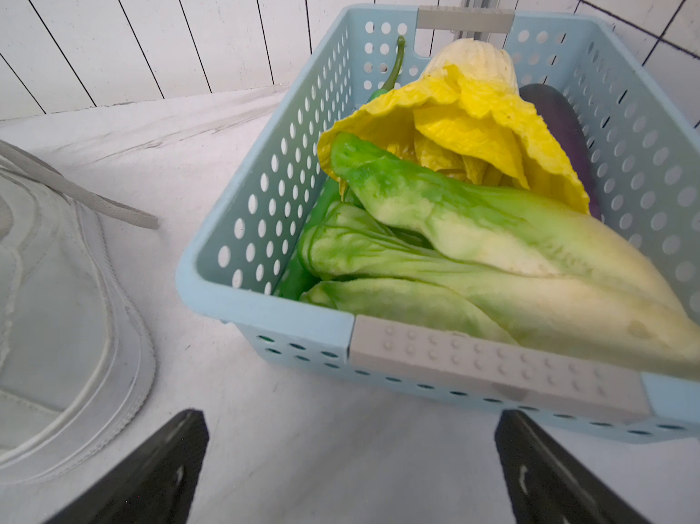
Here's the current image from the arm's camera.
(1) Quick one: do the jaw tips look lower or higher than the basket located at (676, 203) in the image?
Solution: The jaw tips are lower in the image.
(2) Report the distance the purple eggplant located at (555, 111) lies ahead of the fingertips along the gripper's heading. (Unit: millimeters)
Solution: Still 189 mm.
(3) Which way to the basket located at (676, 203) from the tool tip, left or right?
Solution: It's right for the basket located at (676, 203).
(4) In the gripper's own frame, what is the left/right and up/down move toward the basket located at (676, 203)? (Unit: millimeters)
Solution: Move 151 mm to the right and 43 mm up.
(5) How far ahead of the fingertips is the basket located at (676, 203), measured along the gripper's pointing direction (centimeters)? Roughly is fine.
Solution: 7 cm more.
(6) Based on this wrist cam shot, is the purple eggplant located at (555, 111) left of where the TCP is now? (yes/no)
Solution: no
